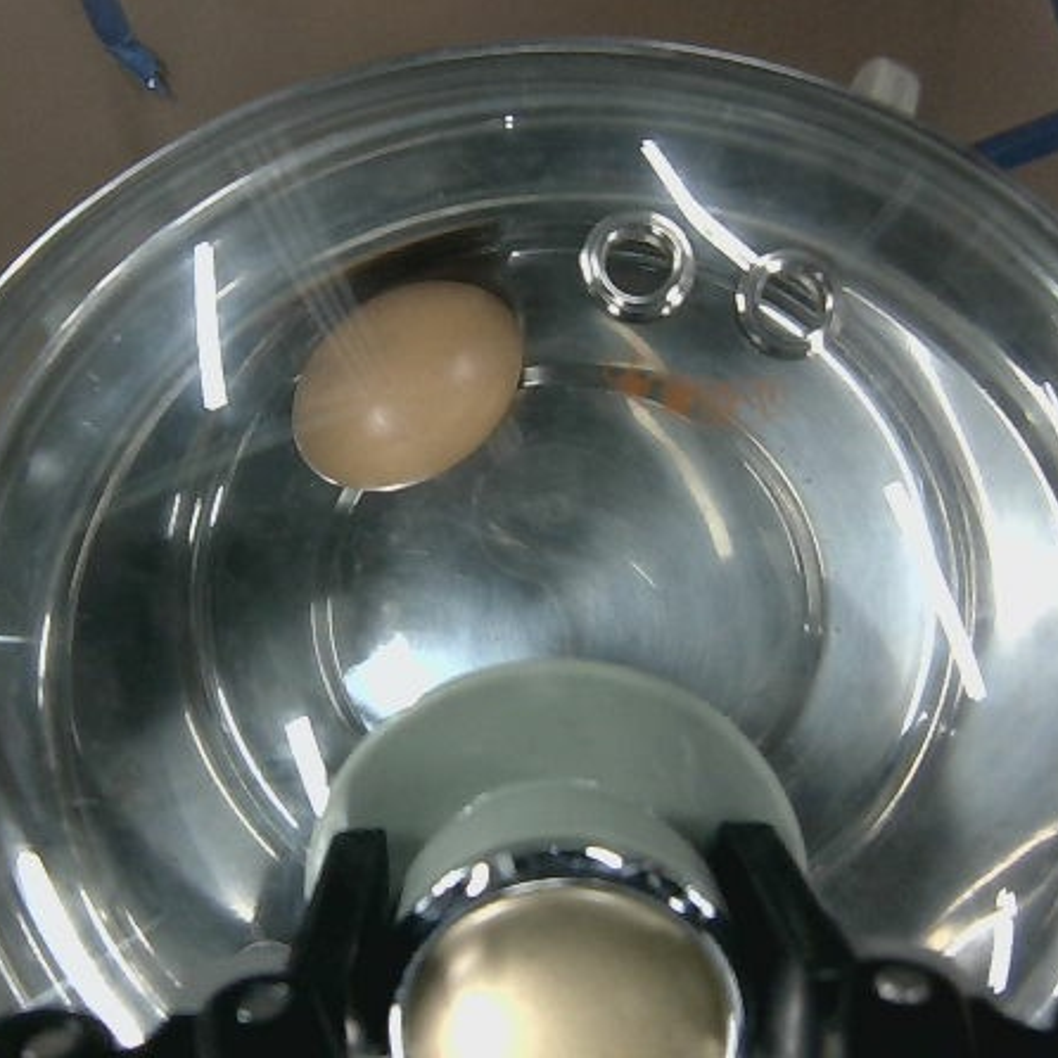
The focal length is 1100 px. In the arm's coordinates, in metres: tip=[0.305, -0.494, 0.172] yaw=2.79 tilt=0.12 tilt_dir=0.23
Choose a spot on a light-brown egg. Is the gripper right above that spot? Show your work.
Light-brown egg: pixel (406, 387)
Spot straight below the gripper: (551, 893)
Offset right in the picture ≈ -0.035 m
Offset up in the picture ≈ 0.067 m
Picture right, in the arm's axes = (cos(yaw), sin(yaw)) = (cos(2.79), sin(2.79)) = (-0.939, 0.344)
Picture up, in the arm's axes = (-sin(yaw), cos(yaw)) = (-0.344, -0.939)
Move = offset right * picture right + offset up * picture up = -0.035 * (-0.939, 0.344) + 0.067 * (-0.344, -0.939) = (0.010, -0.075) m
Goal = tip + move = (0.305, -0.494) + (0.010, -0.075) = (0.315, -0.569) m
Distance to move = sqrt(0.010^2 + (-0.075)^2) = 0.076 m
Lined up (within 0.02 m)? 0.076 >= 0.02, so no
